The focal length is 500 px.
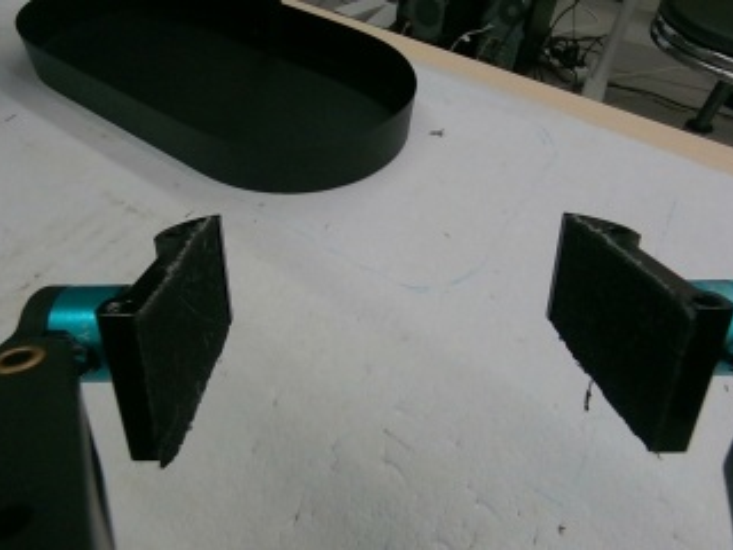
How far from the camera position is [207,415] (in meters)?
0.180

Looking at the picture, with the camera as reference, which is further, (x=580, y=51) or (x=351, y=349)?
(x=580, y=51)

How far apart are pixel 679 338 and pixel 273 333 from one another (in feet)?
0.519

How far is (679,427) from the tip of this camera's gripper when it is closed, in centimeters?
5.8

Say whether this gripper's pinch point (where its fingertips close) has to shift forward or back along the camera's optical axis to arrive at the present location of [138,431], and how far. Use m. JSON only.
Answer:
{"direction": "back", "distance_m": 0.036}

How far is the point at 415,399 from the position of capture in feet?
0.628

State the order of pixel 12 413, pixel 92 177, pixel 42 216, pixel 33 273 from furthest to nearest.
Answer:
pixel 92 177, pixel 42 216, pixel 33 273, pixel 12 413

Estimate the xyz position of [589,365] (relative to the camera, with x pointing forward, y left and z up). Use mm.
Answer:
(99, -44, -18)

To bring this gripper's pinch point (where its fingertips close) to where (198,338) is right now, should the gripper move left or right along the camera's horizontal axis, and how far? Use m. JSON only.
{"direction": "left", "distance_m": 0.038}

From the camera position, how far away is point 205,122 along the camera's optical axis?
308 millimetres

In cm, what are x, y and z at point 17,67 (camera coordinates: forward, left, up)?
(34.1, 24.8, 14.7)

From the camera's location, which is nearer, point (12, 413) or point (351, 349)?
point (12, 413)

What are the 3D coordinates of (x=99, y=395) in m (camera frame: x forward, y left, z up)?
(0.182, 0.100, -0.045)

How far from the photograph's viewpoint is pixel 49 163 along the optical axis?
0.891ft

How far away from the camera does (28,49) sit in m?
0.310

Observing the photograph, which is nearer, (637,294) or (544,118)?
(637,294)

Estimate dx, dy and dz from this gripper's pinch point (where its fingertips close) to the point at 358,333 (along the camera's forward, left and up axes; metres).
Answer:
(0.097, 0.009, -0.018)

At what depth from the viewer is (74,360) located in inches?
2.80

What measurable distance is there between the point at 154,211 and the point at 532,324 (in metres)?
0.191

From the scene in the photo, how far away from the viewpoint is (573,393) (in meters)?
0.198

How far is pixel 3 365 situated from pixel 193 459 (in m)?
0.114

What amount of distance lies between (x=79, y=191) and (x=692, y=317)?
0.908 ft

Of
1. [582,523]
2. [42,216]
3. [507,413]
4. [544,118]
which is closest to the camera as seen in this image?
[582,523]

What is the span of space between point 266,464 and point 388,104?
0.242 metres

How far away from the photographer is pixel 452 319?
0.219m

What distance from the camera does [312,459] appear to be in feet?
0.566
